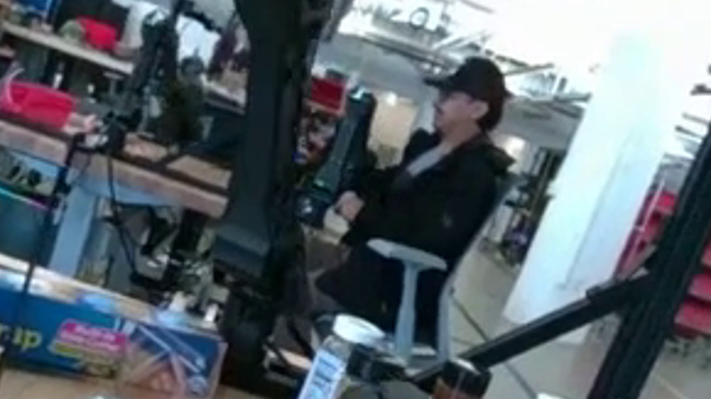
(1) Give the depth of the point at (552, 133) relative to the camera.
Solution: The camera is 454.3 centimetres from the point at (552, 133).
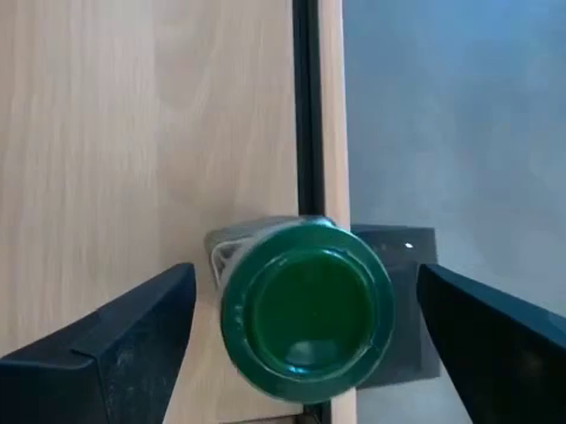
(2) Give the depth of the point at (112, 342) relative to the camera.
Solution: The camera is 6.2 centimetres from the point at (112, 342).
